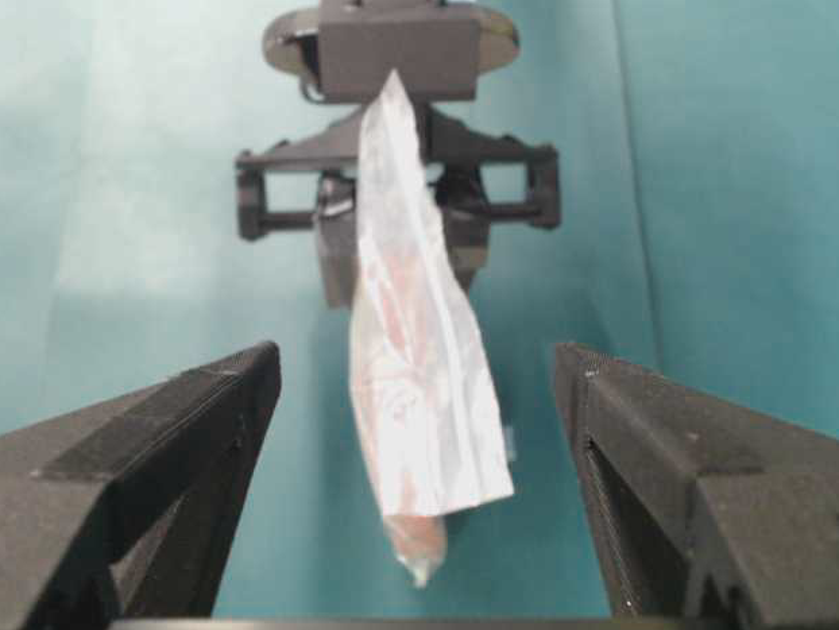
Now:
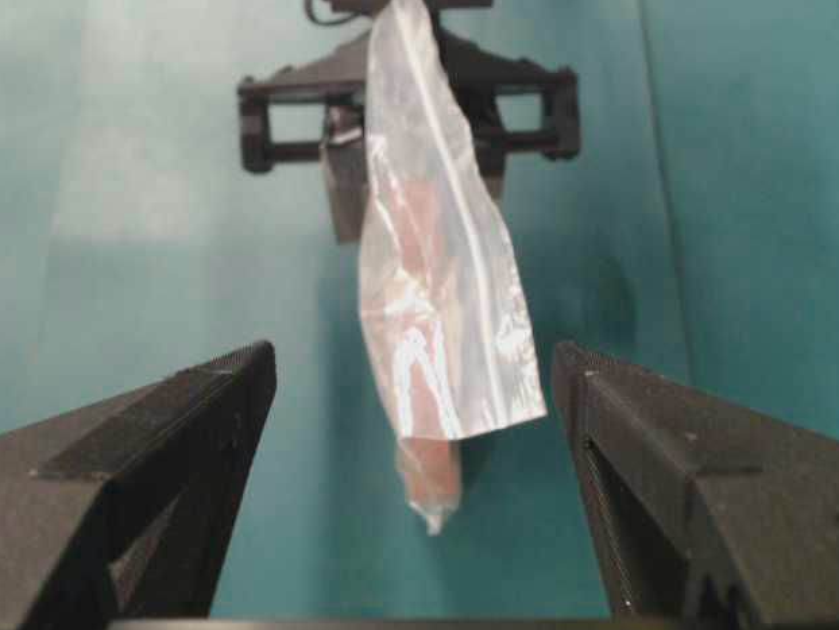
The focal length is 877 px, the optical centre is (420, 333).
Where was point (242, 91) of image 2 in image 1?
[239, 164]
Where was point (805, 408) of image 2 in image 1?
hidden
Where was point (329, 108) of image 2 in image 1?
[322, 180]
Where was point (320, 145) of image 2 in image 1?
[313, 215]
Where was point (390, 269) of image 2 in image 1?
[376, 344]
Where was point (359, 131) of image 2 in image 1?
[350, 203]
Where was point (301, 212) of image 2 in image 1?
[294, 270]
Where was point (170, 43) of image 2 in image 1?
[172, 102]
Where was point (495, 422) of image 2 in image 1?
[470, 497]
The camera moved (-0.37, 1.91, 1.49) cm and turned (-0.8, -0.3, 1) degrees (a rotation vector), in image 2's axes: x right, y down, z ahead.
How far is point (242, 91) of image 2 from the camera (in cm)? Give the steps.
Same point in image 1: (239, 164)
Lens distortion: small
Without the rotation = (239, 164) rotated by (0.8, 0.3, -1) degrees = (240, 155)
Parallax in y = 155 - 91 = 64 px
Pixels from centre = 155 - 333 = -178 px
Depth = (focal length · move down - pixels from centre · move ahead) / parallax = (877 · 1.91 - (-178) · 1.49) / 64 = (1675.07 - (-265.22)) / 64 = 1940.29 / 64 = 30.3 cm
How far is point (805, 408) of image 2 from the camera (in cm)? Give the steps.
Same point in image 1: hidden, so can't triangulate
Estimated depth ≈ 34.9 cm
